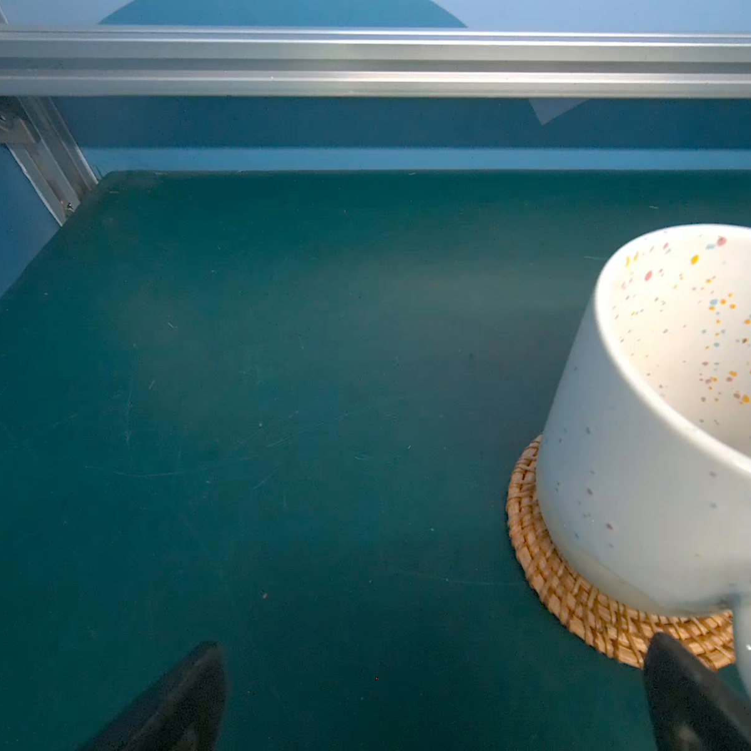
(1) Question for the scene: gripper goes 0.034 m ahead in its facing direction — is the cream speckled mug at (650, 487) still beyond it?
Solution: No
(2) With respect to the gripper, is the cream speckled mug at (650, 487) located on the left or on the right?
Solution: Right
(3) I'd like to know the vertical offset, gripper frame, from my fingers' line to the cream speckled mug at (650, 487).
Solution: 0.029 m up
